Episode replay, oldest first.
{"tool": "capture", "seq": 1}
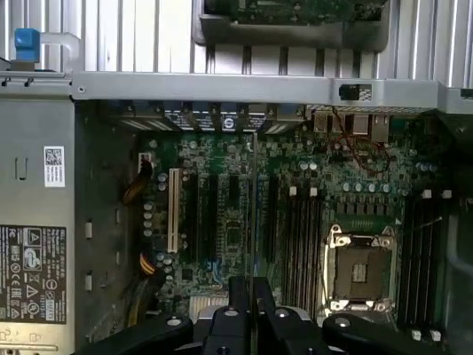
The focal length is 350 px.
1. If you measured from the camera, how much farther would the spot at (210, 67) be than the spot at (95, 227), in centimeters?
12.6 cm
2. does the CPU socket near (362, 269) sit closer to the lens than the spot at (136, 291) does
no
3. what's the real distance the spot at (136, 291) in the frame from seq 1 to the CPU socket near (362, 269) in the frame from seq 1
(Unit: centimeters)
23.3 cm
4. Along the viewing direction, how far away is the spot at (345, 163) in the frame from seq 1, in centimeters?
37.0 cm
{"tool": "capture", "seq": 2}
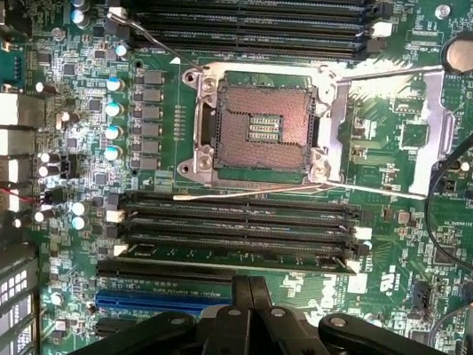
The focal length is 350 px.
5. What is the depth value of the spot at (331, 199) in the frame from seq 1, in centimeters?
37.0 cm
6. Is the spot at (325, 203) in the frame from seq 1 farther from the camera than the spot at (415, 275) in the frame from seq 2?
yes
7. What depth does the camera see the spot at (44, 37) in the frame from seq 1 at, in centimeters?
23.9 cm
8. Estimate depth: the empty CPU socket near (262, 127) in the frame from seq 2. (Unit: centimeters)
21.5 cm
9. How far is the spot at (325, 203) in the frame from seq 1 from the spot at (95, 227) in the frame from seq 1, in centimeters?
22.9 cm
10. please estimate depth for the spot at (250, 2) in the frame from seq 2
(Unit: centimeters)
20.8 cm
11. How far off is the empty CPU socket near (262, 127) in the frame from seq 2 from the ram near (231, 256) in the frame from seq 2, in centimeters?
8.1 cm
